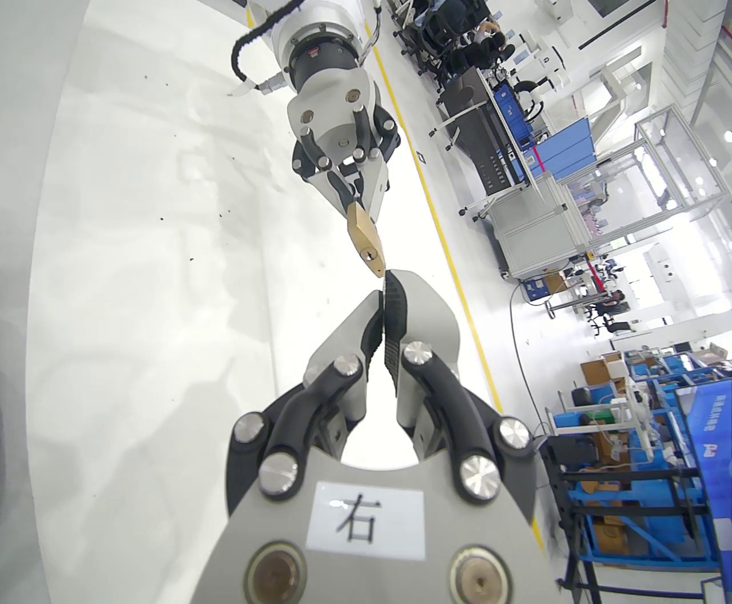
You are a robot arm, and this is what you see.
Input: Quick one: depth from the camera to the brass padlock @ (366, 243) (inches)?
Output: 7.1
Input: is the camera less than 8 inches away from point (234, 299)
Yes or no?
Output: No.
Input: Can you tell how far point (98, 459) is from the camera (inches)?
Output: 6.5
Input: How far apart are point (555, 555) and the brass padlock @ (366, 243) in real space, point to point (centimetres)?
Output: 296.7
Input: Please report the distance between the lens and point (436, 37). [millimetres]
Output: 3327
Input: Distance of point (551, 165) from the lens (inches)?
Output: 219.1
